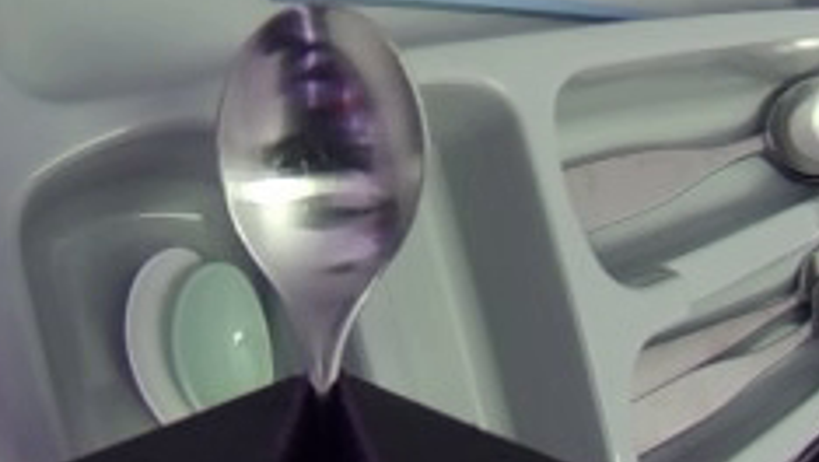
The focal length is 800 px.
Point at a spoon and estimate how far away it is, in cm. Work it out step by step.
Pixel: (320, 124)
Edge pixels: (225, 199), (418, 199)
Span in the image = 418 − 225 = 193 px
Real span ≈ 2.4 cm
Depth = focal length × real span / span in the image = 800 × 2.4 / 193 = 9.9 cm
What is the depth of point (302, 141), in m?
0.10
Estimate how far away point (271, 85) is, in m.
0.10
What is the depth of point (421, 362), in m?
0.18
